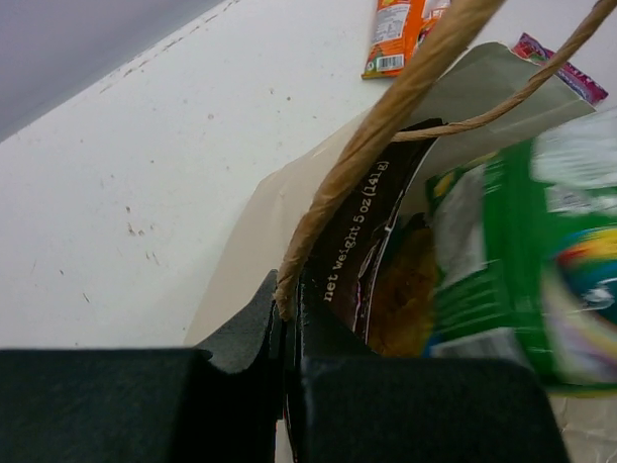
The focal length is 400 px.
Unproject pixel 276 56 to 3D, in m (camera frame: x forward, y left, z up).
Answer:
(0.561, 0.046, 0.250)

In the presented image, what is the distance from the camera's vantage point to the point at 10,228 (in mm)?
493

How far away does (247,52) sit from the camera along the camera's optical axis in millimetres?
565

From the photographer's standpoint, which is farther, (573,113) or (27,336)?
(27,336)

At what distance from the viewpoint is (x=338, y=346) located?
8.6cm

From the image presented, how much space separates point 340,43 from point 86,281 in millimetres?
462

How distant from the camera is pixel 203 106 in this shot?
0.54m

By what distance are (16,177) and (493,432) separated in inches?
25.05

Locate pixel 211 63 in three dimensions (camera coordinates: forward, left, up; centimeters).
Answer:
(56.2, 13.9, 24.1)

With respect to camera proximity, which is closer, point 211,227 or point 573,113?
point 573,113

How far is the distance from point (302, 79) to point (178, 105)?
0.17m

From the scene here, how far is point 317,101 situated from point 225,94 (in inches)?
5.04

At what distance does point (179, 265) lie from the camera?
0.47 metres

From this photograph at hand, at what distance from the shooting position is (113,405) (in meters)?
0.03

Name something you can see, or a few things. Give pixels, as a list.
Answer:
- paper bag (248, 249)

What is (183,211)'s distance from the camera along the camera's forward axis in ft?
1.60

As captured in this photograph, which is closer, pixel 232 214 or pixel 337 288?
pixel 337 288

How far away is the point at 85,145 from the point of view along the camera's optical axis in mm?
528
